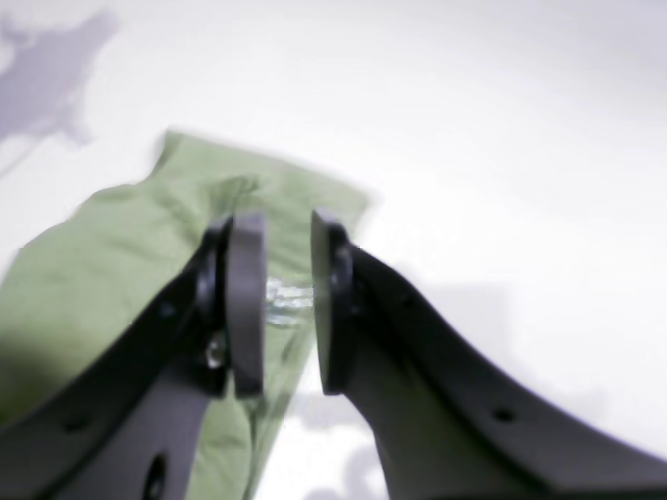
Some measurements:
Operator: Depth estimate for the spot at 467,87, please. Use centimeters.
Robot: Approximately 32.2 cm
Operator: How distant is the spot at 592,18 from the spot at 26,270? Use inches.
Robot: Approximately 17.7 in
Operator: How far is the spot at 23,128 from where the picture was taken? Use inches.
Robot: Approximately 13.5 in
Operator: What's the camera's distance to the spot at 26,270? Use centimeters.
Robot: Approximately 30.2 cm
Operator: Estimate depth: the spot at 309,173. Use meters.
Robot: Approximately 0.310 m
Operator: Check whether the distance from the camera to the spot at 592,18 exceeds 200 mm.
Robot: Yes
